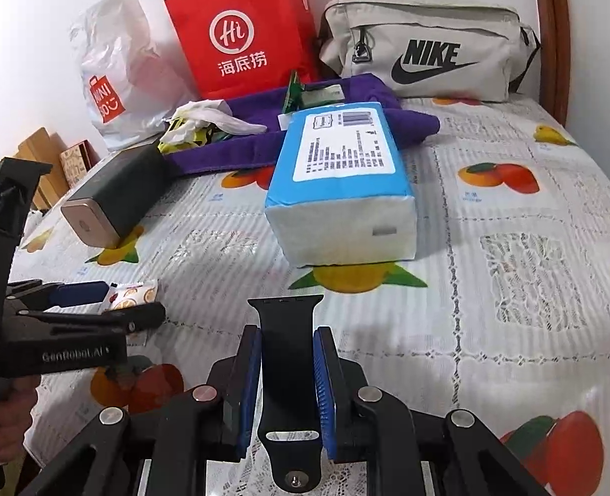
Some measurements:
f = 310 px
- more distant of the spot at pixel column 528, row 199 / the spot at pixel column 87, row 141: The spot at pixel column 87, row 141.
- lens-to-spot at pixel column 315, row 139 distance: 22.5 cm.
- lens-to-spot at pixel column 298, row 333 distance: 11.9 cm.
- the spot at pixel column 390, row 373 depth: 14.4 cm.
